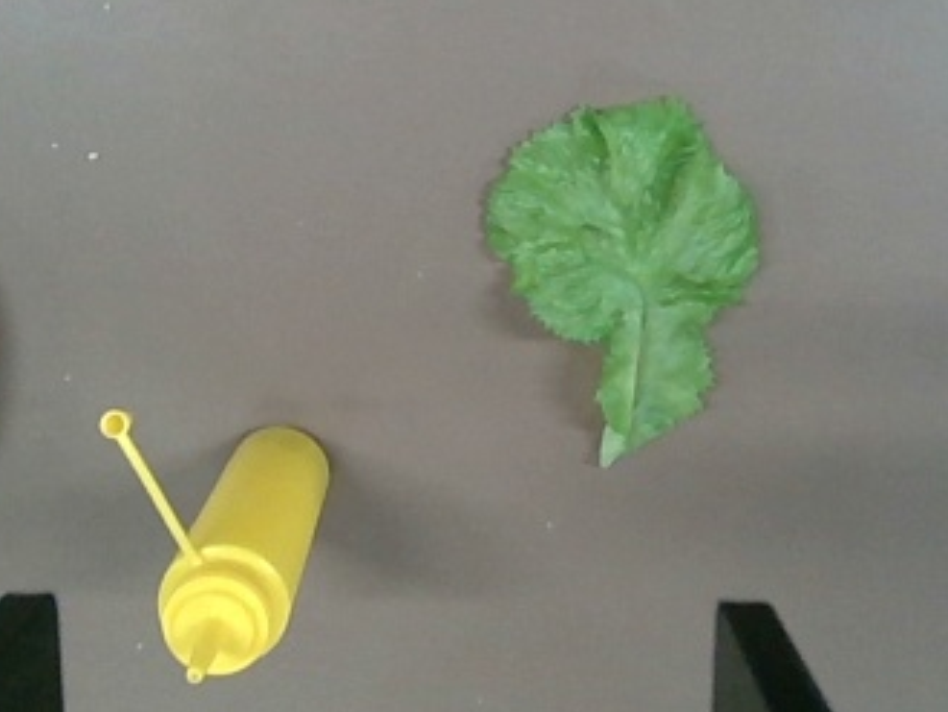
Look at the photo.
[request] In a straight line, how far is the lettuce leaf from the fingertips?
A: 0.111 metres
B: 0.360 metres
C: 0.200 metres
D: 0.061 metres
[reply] B
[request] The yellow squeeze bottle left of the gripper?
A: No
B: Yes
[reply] B
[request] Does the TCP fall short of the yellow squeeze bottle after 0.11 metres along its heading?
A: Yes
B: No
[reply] A
